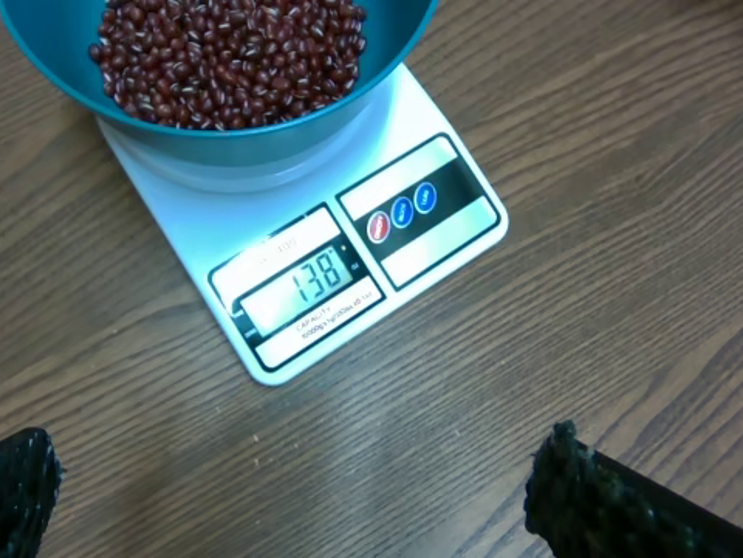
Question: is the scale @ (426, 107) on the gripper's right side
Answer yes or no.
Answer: Yes.

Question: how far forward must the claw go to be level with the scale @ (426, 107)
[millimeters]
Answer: The scale @ (426, 107) is 199 millimeters ahead.

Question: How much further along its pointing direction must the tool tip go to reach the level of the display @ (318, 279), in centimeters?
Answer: It's 14.5 centimeters.

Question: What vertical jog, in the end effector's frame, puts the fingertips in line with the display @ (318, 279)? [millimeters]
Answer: Go 33 millimeters down.

